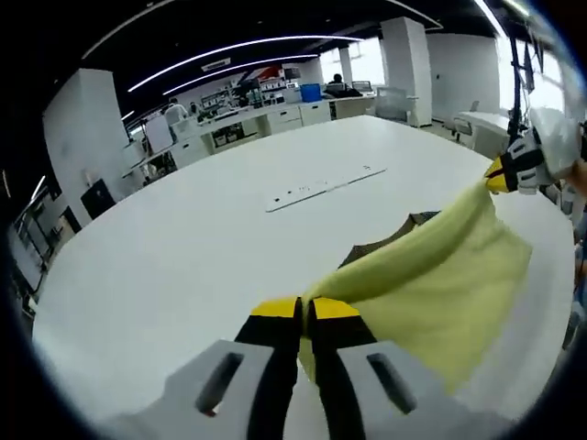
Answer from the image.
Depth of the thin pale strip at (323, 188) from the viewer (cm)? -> roughly 39cm
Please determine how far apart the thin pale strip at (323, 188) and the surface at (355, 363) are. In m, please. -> roughly 0.36m
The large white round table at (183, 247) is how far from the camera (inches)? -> roughly 12in
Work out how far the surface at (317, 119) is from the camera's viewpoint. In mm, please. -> roughly 2229mm
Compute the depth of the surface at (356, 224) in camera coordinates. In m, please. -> roughly 0.29m
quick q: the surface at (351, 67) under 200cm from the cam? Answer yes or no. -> no
